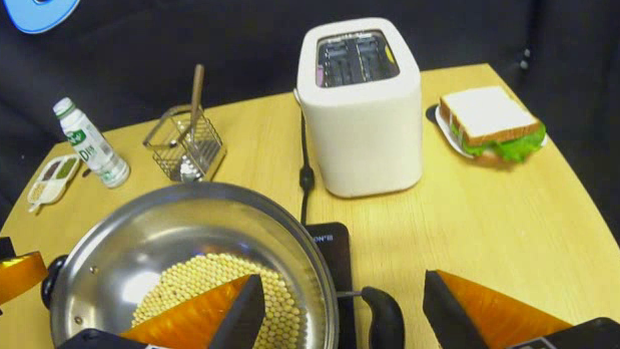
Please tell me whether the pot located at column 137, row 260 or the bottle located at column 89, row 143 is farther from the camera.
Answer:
the bottle
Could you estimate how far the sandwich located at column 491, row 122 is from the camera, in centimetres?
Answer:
37.4 centimetres
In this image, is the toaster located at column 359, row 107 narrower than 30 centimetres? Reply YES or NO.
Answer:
YES
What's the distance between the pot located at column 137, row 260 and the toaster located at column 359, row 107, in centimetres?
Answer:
29.1 centimetres
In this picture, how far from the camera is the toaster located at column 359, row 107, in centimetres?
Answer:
29.5 centimetres
